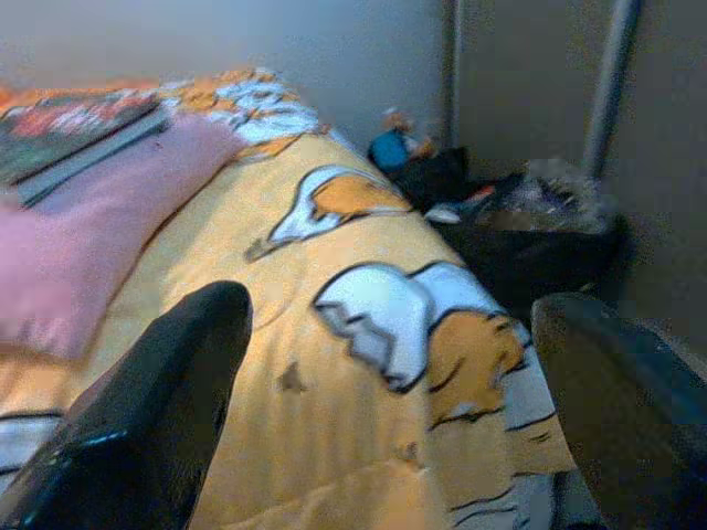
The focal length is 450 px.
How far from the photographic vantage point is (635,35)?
95.4 cm

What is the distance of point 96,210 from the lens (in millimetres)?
410

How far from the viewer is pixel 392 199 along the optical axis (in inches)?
22.74

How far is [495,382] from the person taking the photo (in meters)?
0.46

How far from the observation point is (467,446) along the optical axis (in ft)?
1.50

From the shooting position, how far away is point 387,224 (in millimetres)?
496

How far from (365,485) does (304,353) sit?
147 mm

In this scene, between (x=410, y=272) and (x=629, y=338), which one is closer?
(x=629, y=338)

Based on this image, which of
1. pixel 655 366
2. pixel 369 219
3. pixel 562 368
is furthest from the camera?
pixel 369 219

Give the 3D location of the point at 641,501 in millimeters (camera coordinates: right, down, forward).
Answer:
(43, 35, 66)

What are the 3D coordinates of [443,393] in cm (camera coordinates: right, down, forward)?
(8.3, 12.1, 42.0)

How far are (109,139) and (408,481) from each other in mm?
447

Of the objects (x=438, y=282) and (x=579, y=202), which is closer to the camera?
(x=438, y=282)

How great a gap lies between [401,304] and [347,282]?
5.4 cm

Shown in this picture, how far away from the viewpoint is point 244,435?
1.200 feet

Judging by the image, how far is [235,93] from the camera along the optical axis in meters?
1.05

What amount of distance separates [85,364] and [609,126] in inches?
46.05

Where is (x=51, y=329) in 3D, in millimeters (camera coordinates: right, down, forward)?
(-221, 47, 327)

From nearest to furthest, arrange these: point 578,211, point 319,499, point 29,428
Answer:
point 29,428, point 319,499, point 578,211

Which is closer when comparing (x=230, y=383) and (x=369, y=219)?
(x=230, y=383)

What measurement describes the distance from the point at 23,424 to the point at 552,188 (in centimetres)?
109.8

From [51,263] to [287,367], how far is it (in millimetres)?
201

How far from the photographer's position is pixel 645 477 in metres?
0.07
